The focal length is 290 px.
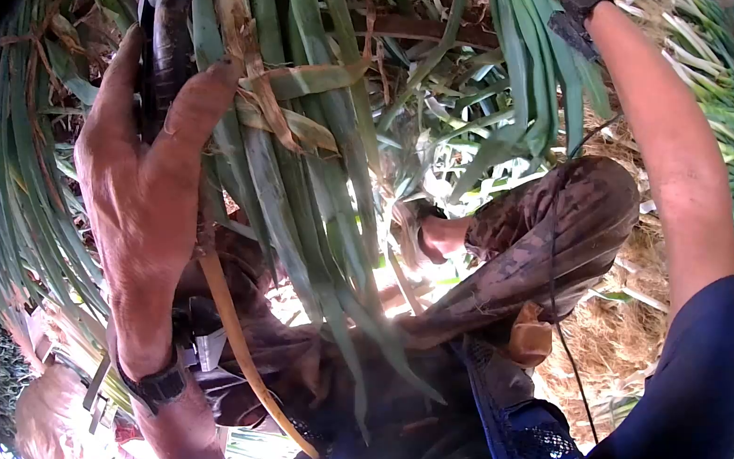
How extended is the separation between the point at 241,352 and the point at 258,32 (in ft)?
0.93

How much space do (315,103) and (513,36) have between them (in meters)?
0.29

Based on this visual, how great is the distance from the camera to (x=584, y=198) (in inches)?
11.87

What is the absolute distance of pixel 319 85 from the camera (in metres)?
0.25

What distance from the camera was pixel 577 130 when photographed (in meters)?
0.30

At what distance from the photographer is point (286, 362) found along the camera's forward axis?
274mm

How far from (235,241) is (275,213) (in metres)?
0.18

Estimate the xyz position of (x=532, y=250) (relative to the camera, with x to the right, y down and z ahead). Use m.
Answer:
(0.219, 0.026, 0.337)

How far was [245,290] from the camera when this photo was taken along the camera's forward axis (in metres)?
0.34

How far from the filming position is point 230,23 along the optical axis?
0.21 metres

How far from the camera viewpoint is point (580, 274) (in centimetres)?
31.3

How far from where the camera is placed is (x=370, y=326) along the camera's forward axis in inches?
11.93

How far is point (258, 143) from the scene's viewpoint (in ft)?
0.83

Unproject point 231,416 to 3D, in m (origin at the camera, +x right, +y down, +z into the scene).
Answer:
(-0.161, 0.212, 0.253)

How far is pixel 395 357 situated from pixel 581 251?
0.28 metres

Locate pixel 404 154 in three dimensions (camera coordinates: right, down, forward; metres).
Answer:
(0.079, -0.159, 0.596)
